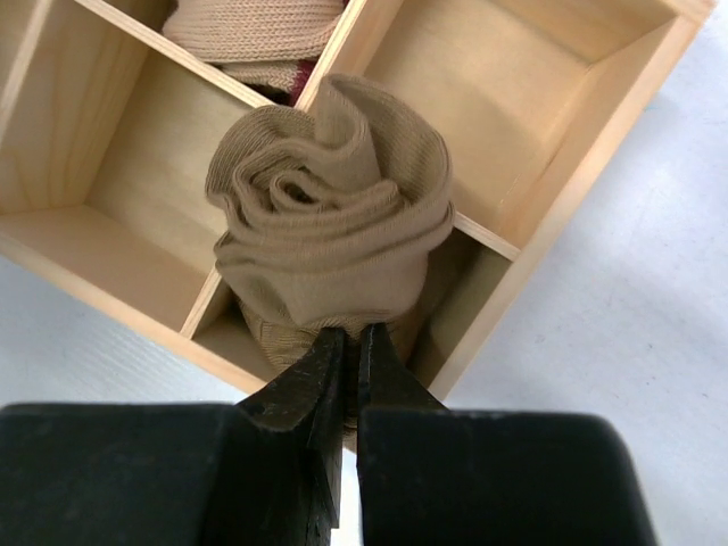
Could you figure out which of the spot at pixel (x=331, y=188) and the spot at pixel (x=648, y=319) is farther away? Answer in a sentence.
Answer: The spot at pixel (x=648, y=319) is further away.
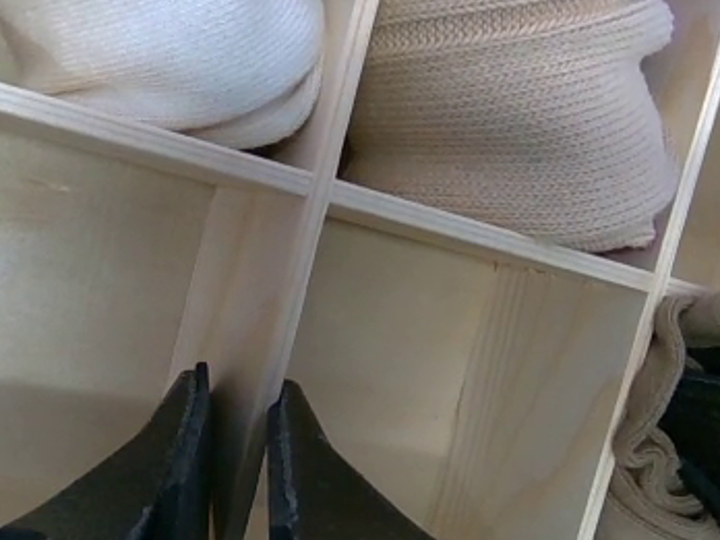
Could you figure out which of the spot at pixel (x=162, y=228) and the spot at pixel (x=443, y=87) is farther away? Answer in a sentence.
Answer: The spot at pixel (x=162, y=228) is further away.
